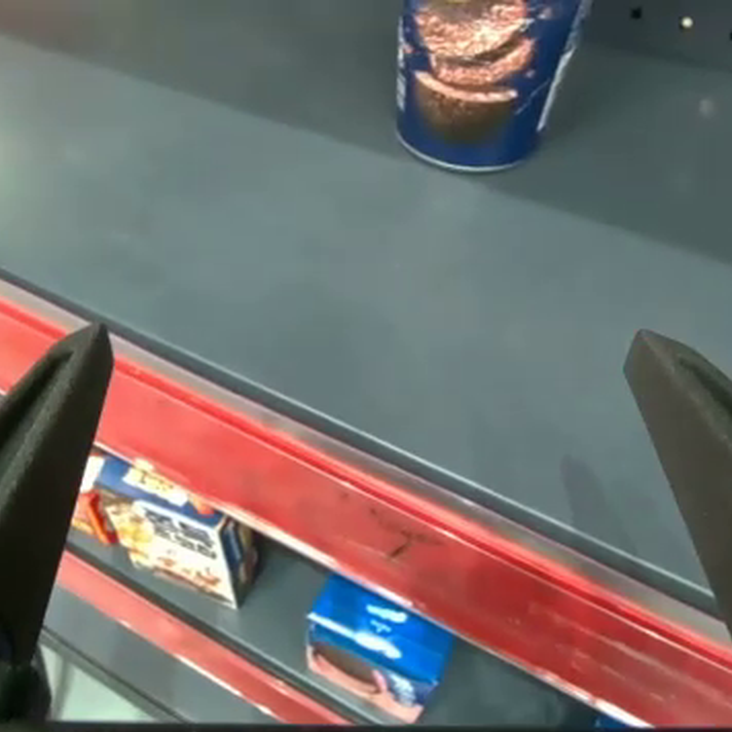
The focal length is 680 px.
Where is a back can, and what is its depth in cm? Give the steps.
Pixel: (486, 50)
Edge pixels: (397, 86), (558, 86)
Size in pixels = 558 − 397 = 161 px
True size ≈ 6.2 cm
Distance = focal length × true size / size in pixels = 680 × 6.2 / 161 = 26.2 cm
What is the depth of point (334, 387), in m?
0.213
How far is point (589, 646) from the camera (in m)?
0.183
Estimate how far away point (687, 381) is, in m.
0.107
